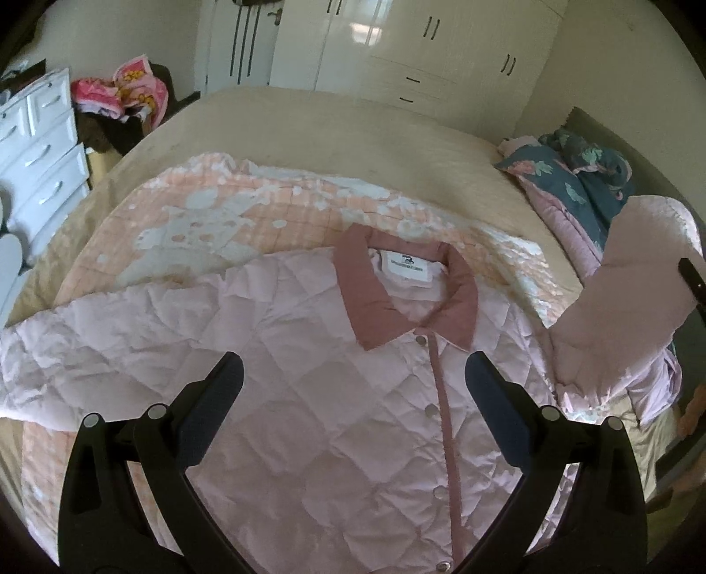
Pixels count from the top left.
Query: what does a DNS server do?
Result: It translates domain names into IP addresses so computers can find each other on a network.
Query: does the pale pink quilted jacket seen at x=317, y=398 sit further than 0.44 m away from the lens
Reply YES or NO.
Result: NO
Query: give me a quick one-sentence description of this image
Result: A pale pink quilted jacket with a darker collar is spread out on a bed in a bedroom, with black gripper fingers in the foreground.
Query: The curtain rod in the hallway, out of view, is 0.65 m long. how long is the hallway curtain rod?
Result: The hallway curtain rod is 0.65 m long.
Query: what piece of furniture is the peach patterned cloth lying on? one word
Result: Bed
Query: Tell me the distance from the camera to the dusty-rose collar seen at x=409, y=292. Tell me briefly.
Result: I'd say 0.394 m.
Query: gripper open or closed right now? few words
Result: Open, fingers apart
